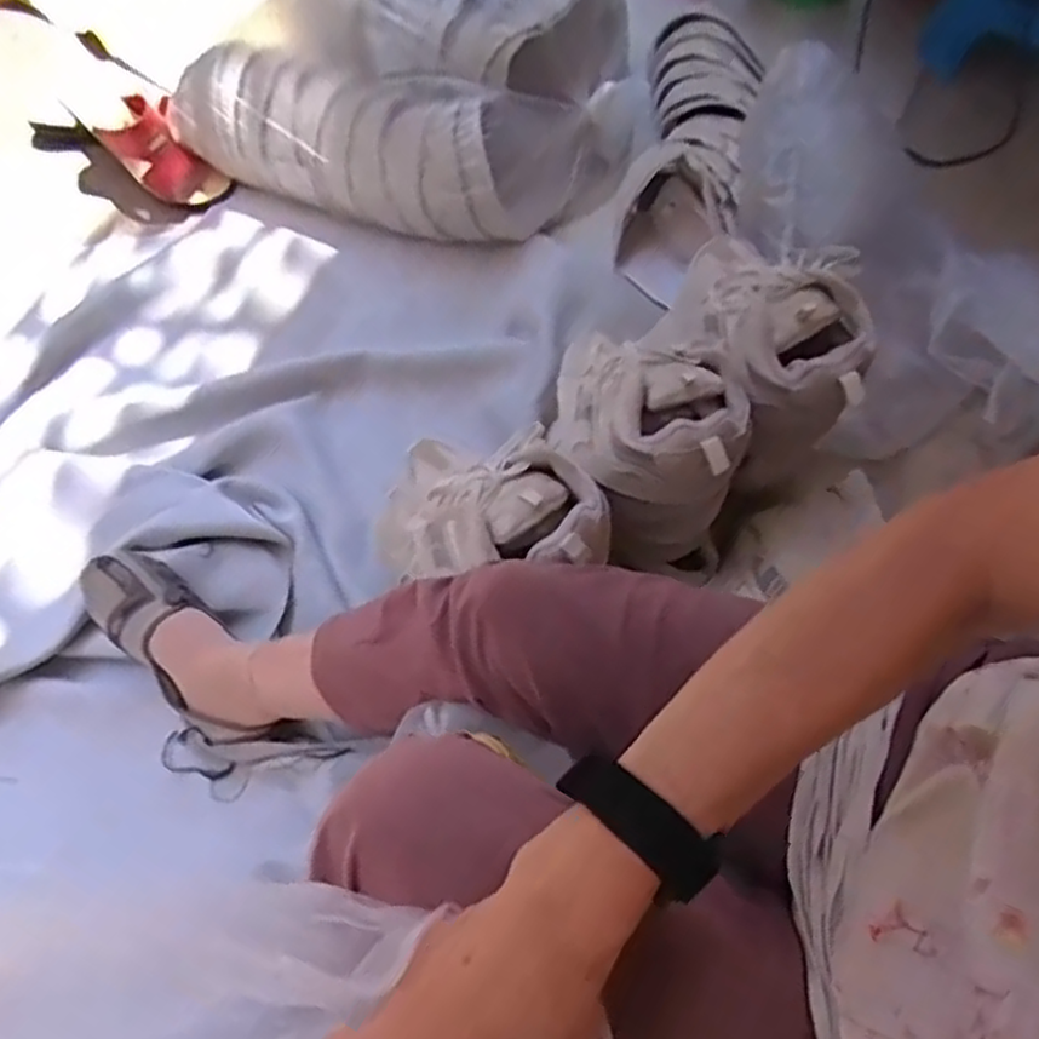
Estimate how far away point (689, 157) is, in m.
1.02
